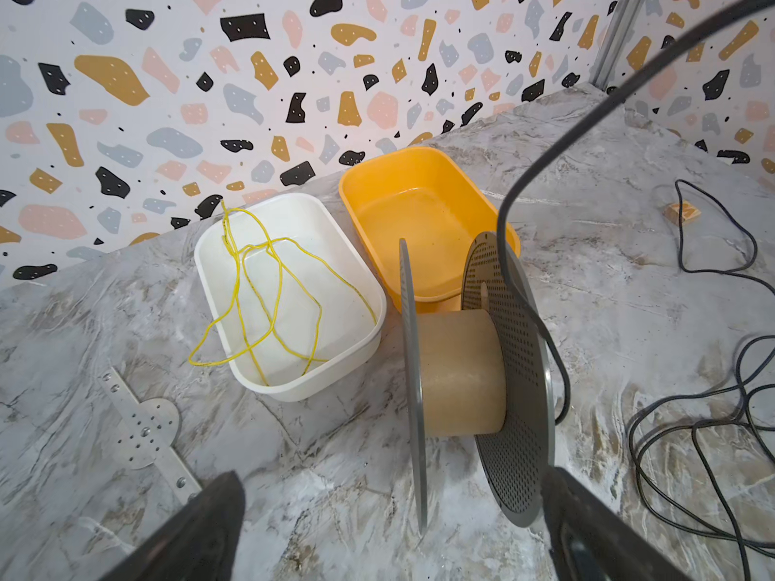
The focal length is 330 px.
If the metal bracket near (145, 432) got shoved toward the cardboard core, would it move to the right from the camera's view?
Yes.
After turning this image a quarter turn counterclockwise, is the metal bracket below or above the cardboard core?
Below.
